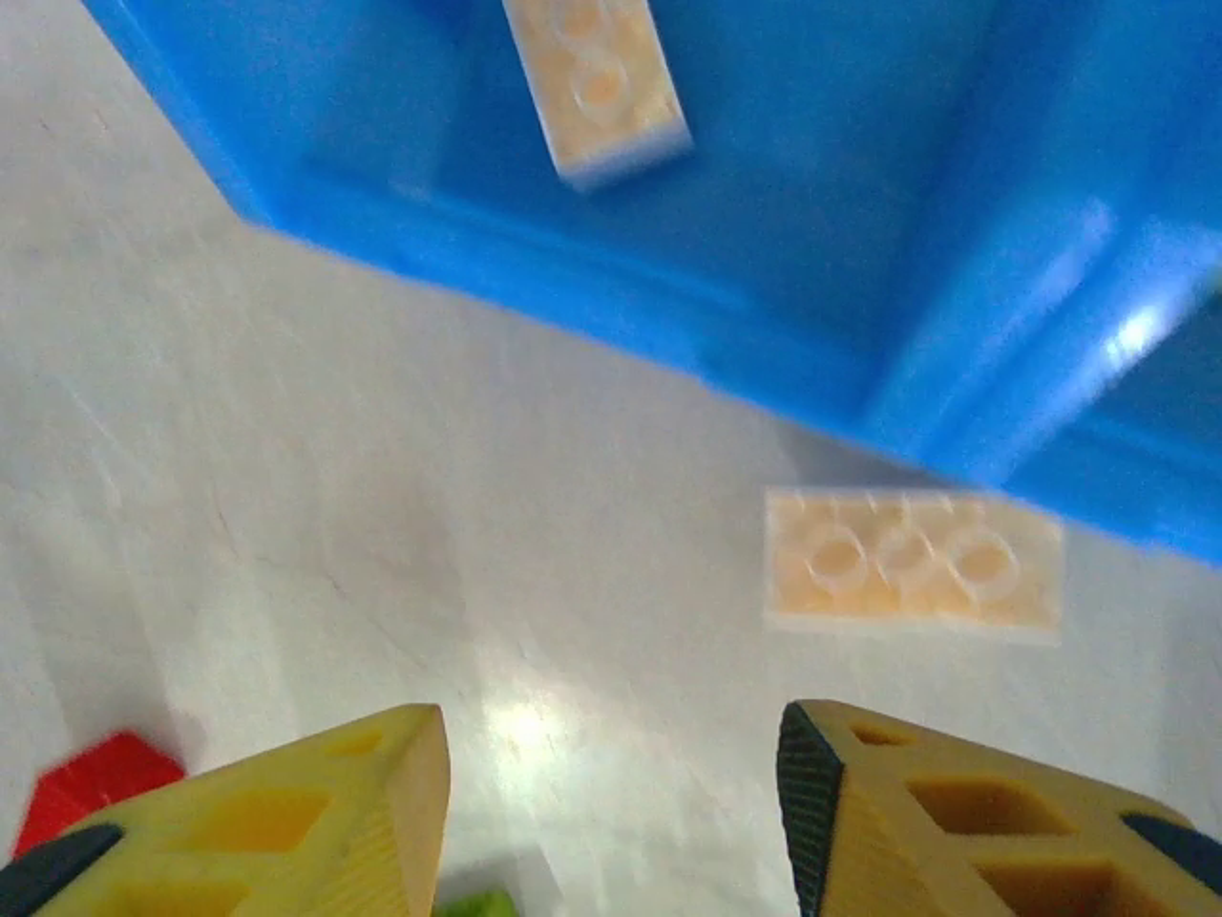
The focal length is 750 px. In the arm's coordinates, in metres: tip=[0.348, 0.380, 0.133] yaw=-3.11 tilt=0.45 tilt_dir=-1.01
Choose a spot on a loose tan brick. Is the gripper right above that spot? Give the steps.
Loose tan brick: at (913, 560)
Spot straight below the gripper: (712, 557)
Error right in the image ≈ 0.049 m
Error up in the image ≈ 0.004 m
Image right, in the arm's axes = (cos(yaw), sin(yaw)) = (cos(-3.11), sin(-3.11)) = (-1.000, -0.032)
Image up, in the arm's axes = (-sin(yaw), cos(yaw)) = (0.032, -1.000)
Move = error right × image right + error up × image up = 0.049 × (-1.000, -0.032) + 0.004 × (0.032, -1.000) = (-0.049, -0.006) m
New position = tip + move = (0.348, 0.380) + (-0.049, -0.006) = (0.299, 0.374) m
Distance to move = √((-0.049)² + (-0.006)²) = 0.049 m
Lined up (within 0.02 m)? 0.049 ≥ 0.02, so no
